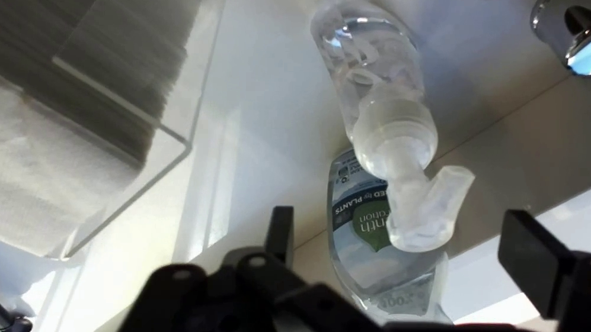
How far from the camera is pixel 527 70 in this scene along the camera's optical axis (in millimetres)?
329

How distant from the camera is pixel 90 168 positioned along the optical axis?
0.148m

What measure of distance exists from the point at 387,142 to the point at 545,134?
0.180 m

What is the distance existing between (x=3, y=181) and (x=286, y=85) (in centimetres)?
22.1

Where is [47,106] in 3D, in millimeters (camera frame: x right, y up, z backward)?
(-74, 18, -136)

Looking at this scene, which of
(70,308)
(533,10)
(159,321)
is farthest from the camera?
(70,308)

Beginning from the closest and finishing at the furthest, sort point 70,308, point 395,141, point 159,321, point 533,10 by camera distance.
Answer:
point 159,321 < point 395,141 < point 533,10 < point 70,308

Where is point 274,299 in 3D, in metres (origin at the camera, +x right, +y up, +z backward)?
(-0.005, -0.030, -0.098)

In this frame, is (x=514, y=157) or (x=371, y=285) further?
(x=514, y=157)

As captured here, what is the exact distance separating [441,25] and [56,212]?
0.266 meters

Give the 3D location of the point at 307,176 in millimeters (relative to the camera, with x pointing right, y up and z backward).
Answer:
(12, -10, -412)

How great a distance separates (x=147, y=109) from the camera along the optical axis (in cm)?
16.1

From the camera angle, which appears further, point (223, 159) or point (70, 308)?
point (70, 308)

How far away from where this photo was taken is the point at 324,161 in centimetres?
39.9

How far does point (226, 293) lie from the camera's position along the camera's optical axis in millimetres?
113

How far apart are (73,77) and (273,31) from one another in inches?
7.38

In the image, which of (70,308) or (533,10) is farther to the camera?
(70,308)

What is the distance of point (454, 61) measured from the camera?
0.326m

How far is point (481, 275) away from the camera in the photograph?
329mm

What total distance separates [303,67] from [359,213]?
12.0 centimetres

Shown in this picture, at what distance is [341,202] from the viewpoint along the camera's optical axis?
0.352 metres

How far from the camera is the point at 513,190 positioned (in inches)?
12.31

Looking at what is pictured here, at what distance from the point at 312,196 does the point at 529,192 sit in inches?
7.78
